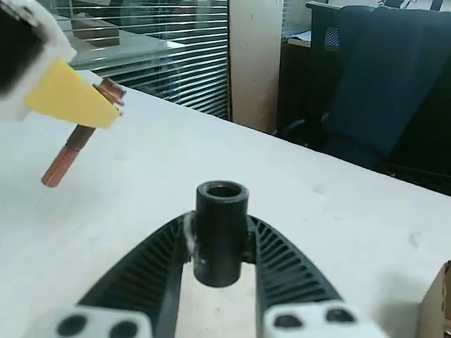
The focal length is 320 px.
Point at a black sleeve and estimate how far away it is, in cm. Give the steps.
Location: (222, 236)
Endpoints: (216, 181), (216, 287)
Apparent size = 287 - 181 = 106 px
Actual size ≈ 4.2 cm
Distance from the camera = focal length × actual size / apparent size = 320 × 4.2 / 106 = 12.7 cm
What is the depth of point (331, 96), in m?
0.567
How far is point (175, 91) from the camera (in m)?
1.028
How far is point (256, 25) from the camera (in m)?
1.212
